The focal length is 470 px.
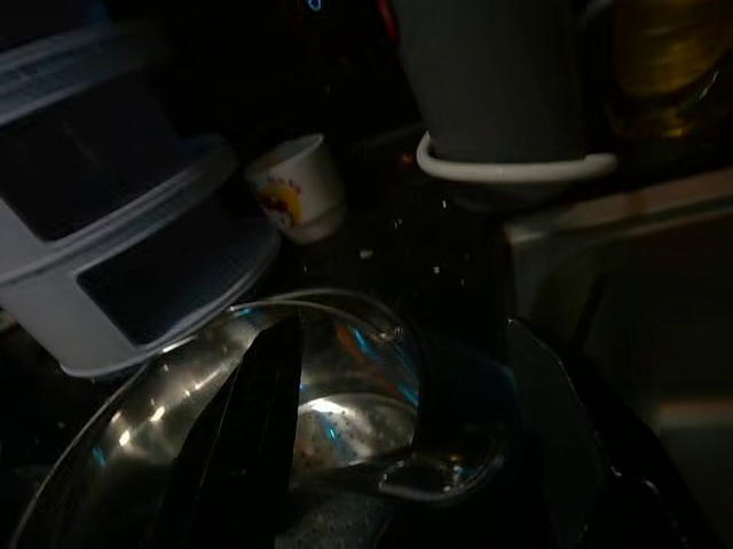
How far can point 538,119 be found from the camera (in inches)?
11.16

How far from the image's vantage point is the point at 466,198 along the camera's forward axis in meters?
0.343

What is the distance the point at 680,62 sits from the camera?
0.307 m

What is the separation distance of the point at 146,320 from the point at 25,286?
0.081 metres

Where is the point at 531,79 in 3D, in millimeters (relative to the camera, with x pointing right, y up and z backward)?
(98, 112, -272)

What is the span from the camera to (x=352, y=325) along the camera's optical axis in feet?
0.582

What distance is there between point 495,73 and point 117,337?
12.48 inches

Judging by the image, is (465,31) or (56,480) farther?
(465,31)

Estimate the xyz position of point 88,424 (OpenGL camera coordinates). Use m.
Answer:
(-0.110, -0.062, -0.184)

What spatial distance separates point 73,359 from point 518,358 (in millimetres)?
362

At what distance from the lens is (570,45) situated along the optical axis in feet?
0.884

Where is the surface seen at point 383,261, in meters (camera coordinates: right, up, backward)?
(0.013, 0.006, -0.353)

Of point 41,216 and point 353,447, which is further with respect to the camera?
point 41,216

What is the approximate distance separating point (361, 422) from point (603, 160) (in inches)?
8.04

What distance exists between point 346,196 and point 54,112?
227 mm

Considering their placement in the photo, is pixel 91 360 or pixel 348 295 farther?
pixel 91 360

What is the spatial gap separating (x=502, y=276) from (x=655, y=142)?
151mm

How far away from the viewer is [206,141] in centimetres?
39.2

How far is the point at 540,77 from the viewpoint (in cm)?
27.2

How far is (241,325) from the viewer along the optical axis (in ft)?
0.676

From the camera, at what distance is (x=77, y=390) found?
0.386 metres
